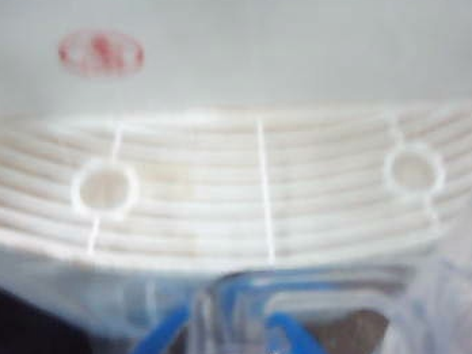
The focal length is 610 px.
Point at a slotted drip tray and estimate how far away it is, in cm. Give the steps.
Location: (254, 182)
Endpoints: (223, 111), (229, 271)
Span in pixels = √((229 − 223)² + (271 − 111)²) = 160 px
Actual span ≈ 6.2 cm
Distance from the camera = focal length × actual span / span in pixels = 610 × 6.2 / 160 = 23.6 cm
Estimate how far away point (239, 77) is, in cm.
22.0
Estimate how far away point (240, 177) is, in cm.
23.7
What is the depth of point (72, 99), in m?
0.225
